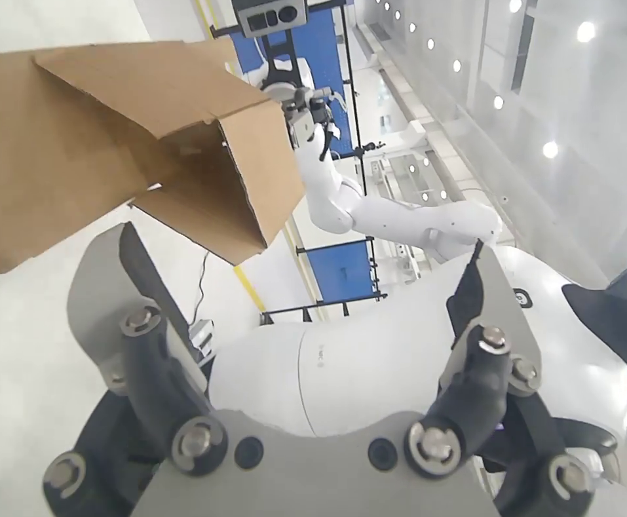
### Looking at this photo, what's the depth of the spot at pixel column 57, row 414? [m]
0.31

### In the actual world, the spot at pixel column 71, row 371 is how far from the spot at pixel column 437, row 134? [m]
7.12

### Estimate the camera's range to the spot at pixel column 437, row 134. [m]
6.28

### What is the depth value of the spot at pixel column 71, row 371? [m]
0.33

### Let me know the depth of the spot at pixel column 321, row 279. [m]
4.73

